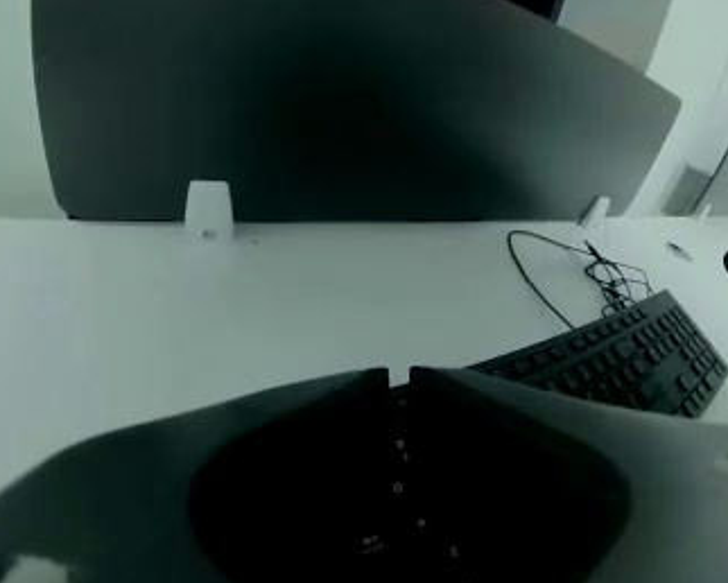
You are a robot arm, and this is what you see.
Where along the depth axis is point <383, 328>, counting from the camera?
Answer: 10.9 inches
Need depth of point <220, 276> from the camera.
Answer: 10.9 inches
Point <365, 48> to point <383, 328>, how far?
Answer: 8.8 inches
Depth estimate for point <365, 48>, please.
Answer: 8.5 inches
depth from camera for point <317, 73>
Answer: 8.8 inches
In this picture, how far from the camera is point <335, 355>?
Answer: 9.9 inches
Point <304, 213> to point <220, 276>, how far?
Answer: 3.9 inches
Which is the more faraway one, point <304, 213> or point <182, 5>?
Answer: point <304, 213>
